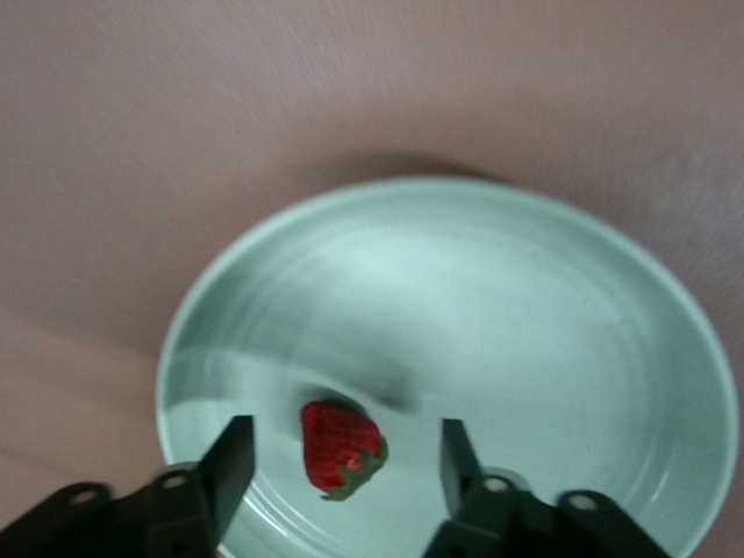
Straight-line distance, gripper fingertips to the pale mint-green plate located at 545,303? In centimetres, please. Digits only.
8.9
